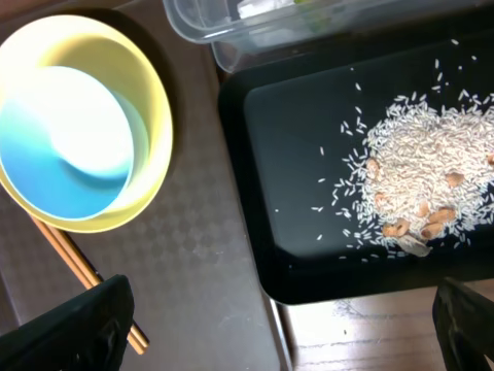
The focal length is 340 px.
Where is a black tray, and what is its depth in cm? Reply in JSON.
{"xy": [287, 101], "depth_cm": 27.7}
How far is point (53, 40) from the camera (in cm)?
28.9
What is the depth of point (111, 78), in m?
0.29
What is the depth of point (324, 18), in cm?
23.3
